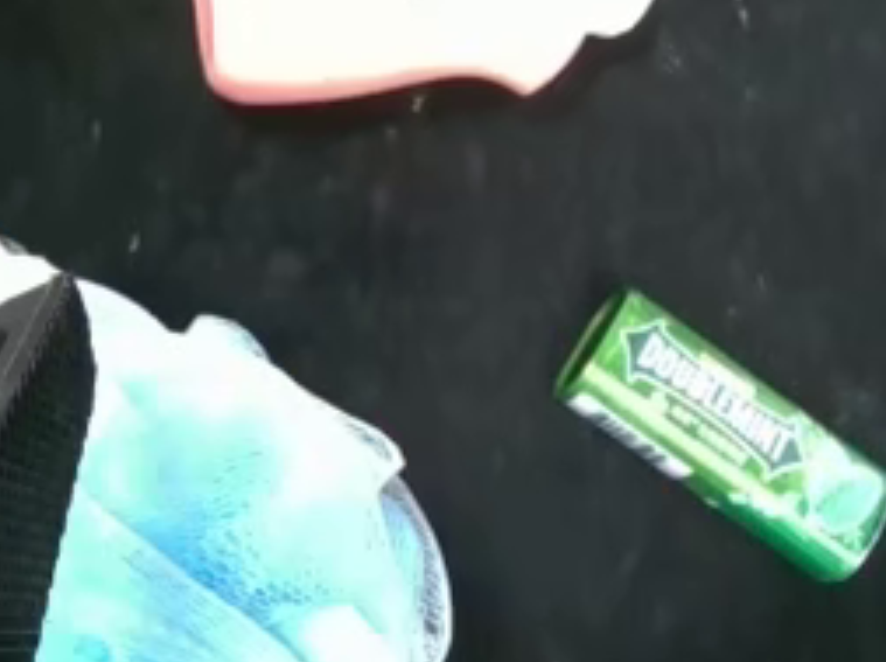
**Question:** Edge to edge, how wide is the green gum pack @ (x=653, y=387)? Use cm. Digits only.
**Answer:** 2.9

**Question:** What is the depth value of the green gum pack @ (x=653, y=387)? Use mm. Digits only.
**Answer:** 257

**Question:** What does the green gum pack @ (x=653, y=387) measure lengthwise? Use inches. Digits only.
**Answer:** 3.3

